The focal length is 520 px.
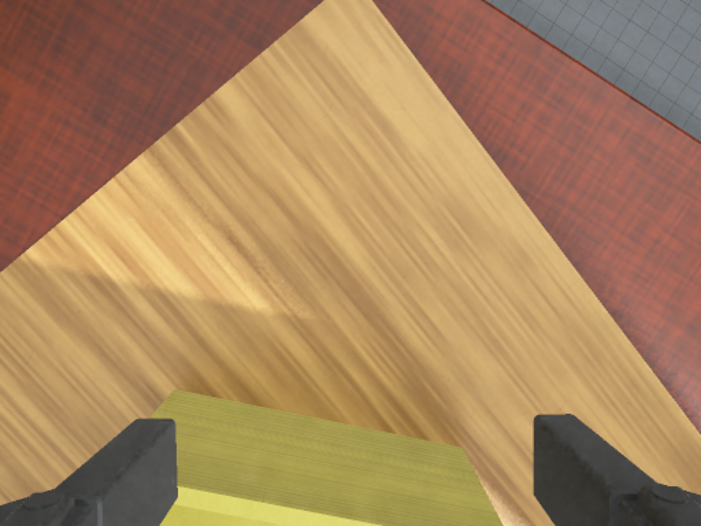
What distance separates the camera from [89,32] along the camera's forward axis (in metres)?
0.207

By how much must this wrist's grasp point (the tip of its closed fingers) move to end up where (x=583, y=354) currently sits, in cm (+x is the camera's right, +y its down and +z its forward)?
(10.2, -0.3, 11.4)

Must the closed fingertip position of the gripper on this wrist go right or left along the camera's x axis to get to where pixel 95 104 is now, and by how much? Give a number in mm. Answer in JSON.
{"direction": "left", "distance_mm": 105}

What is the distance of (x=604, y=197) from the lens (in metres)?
0.221

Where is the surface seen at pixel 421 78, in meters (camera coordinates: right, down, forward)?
(0.029, -0.075, 0.212)

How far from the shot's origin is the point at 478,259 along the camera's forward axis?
0.221m

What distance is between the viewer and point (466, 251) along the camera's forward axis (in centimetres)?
22.1

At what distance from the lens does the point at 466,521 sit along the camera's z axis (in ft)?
0.565

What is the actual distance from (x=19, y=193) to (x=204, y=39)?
3.90 inches

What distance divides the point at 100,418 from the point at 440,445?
14.8 cm

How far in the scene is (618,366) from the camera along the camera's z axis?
9.01 inches

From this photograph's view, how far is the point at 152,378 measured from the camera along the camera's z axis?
223 millimetres

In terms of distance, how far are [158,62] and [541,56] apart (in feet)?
0.514

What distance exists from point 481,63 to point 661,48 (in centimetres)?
90.9

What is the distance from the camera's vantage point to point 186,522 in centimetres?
22.7

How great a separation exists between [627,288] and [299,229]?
0.145m

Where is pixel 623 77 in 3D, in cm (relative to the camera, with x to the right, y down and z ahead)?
(48.4, -32.9, 91.8)

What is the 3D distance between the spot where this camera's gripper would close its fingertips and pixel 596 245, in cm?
16.0

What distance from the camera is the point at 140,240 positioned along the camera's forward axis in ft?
0.708

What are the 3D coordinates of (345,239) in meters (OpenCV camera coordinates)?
(-0.002, -0.010, 0.219)

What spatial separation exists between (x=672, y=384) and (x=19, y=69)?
30.8 cm
